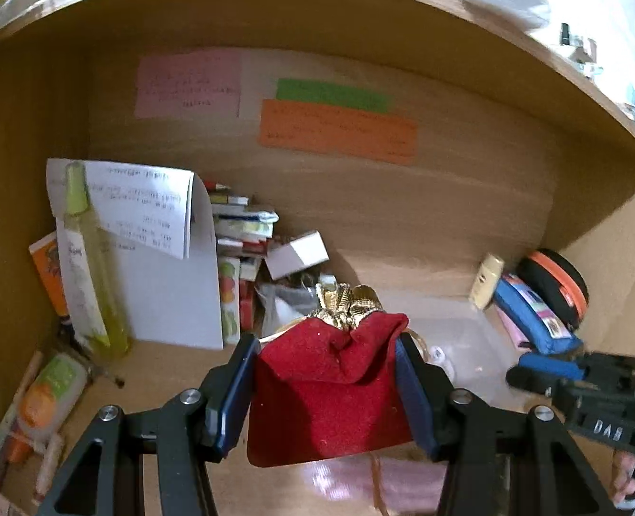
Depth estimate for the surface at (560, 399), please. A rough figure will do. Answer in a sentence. I'd estimate 122 millimeters.
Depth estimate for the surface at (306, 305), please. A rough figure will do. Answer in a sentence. I'd estimate 321 millimeters.
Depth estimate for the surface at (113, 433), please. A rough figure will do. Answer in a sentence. I'd estimate 52 millimeters.
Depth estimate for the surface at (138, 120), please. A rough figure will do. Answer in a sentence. I'd estimate 303 millimeters.
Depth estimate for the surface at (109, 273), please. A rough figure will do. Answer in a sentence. I'd estimate 261 millimeters.
